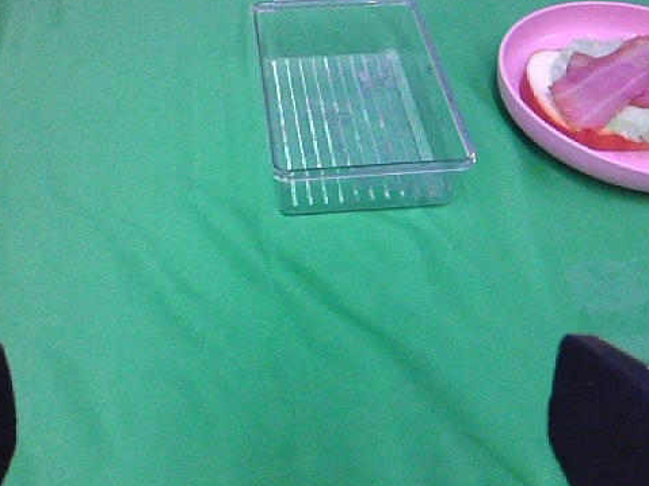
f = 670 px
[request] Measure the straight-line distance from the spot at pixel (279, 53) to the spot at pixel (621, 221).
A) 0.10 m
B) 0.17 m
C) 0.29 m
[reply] C
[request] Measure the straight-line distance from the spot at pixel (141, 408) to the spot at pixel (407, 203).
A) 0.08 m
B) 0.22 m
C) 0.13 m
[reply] B
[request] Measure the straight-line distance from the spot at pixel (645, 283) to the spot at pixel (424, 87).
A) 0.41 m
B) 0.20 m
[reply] B
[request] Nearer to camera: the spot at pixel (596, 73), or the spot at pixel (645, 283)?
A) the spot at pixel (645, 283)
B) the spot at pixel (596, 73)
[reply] A
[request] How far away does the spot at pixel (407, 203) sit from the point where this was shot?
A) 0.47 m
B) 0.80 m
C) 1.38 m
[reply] A
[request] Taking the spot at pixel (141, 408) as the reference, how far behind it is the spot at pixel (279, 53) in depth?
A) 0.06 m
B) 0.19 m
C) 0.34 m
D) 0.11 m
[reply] B
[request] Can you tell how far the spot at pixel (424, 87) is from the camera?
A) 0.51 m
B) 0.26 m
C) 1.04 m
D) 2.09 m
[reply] A
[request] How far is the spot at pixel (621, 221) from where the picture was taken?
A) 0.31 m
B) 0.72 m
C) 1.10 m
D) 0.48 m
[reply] D
